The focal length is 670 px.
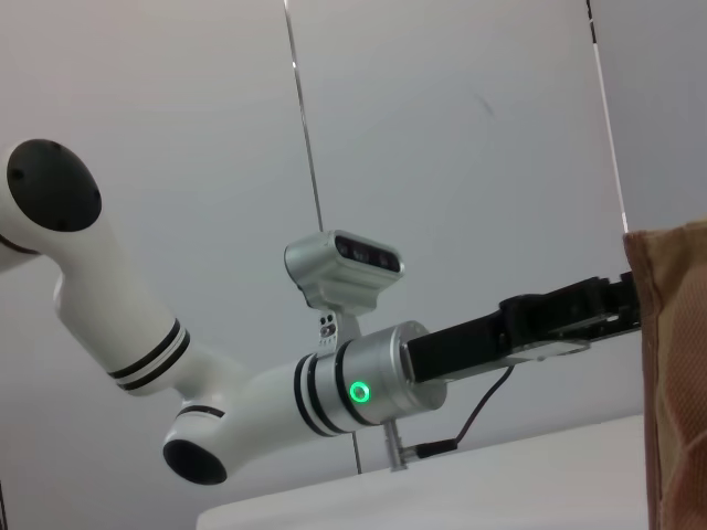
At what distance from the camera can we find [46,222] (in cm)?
42.9

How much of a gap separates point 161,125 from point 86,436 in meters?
0.37

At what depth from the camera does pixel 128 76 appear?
796 millimetres

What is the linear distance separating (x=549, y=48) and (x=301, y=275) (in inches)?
22.56

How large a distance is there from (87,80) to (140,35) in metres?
0.08

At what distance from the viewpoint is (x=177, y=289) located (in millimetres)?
797

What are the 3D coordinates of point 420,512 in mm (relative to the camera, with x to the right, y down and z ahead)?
(58, 240, 655)

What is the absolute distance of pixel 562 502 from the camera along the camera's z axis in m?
0.62

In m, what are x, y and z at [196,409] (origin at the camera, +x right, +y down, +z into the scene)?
(-0.123, 0.107, 0.503)

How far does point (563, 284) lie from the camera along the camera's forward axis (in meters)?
0.87

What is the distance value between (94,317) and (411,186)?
1.567 feet

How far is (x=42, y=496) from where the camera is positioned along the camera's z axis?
76.0 centimetres

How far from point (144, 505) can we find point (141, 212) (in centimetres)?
33.9

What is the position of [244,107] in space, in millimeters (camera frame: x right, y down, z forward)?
(-142, -194, 817)

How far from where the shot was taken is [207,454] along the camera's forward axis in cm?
48.8

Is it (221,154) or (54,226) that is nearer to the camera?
(54,226)

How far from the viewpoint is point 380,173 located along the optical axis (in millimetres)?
839

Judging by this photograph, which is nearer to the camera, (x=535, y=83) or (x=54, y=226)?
(x=54, y=226)

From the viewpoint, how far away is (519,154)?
86.4cm

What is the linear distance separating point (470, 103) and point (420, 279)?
0.23 metres
